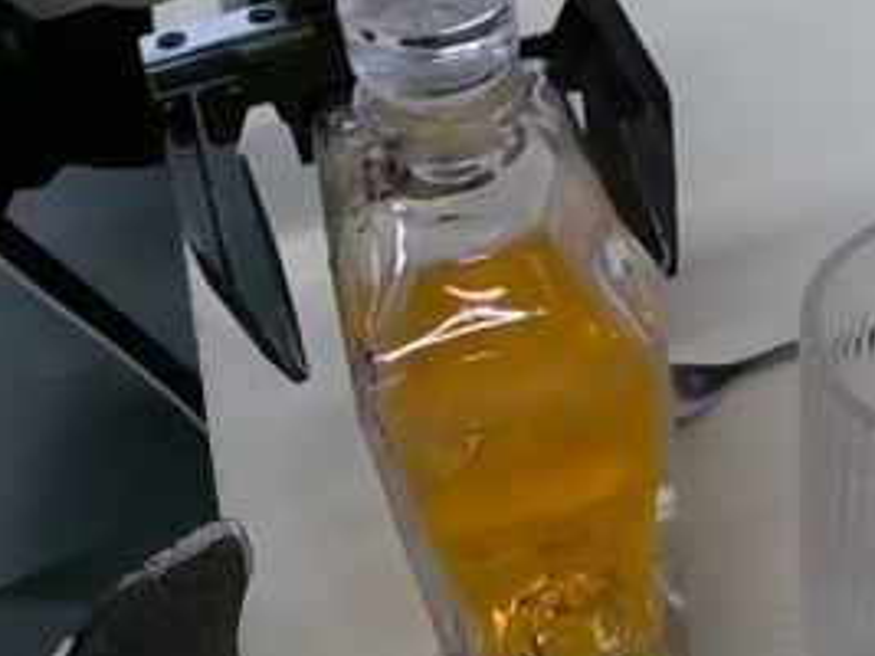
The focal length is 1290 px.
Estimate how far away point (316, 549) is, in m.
0.33
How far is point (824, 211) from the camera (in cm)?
38.9
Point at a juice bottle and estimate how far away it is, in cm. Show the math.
Location: (493, 287)
Opposite edges: (351, 377), (653, 302)
Apparent span = sqrt((653 - 351)^2 + (377 - 302)^2) = 311 px
Actual span: about 5.2 cm
Depth = focal length * actual span / apparent span = 1290 * 5.2 / 311 = 21.6 cm
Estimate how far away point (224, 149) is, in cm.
28.6
